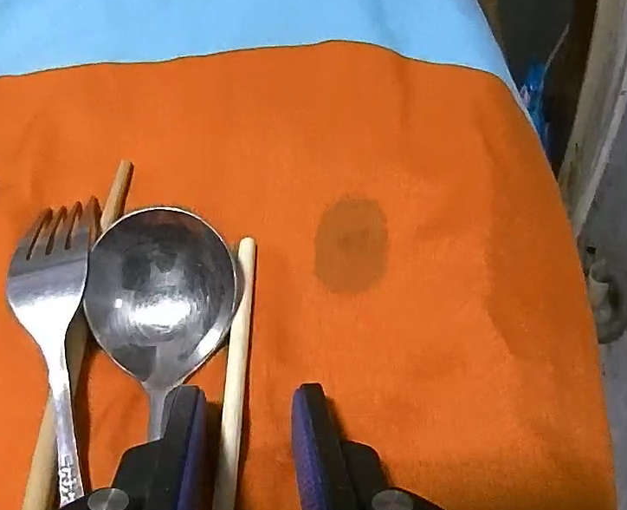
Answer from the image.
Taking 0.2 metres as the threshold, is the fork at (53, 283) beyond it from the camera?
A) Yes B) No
B
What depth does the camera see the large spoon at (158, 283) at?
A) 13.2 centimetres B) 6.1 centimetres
A
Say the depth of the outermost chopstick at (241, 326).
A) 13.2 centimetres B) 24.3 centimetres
A
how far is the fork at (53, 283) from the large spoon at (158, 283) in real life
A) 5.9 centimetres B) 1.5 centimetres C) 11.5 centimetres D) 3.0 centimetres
D
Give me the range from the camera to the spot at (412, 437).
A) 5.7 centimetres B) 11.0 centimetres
B
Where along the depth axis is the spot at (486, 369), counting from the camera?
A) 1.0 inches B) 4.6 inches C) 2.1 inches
B
